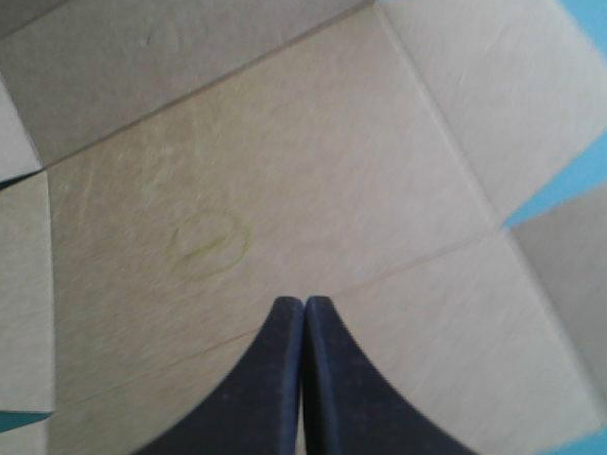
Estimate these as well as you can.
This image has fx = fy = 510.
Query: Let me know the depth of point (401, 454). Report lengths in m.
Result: 0.064 meters
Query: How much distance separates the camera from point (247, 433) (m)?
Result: 0.068 meters
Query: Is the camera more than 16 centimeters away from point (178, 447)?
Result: No
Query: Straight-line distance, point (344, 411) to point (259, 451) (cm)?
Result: 1.6 centimeters
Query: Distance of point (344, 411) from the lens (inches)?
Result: 3.0 inches
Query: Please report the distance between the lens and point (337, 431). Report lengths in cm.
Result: 6.9 centimeters
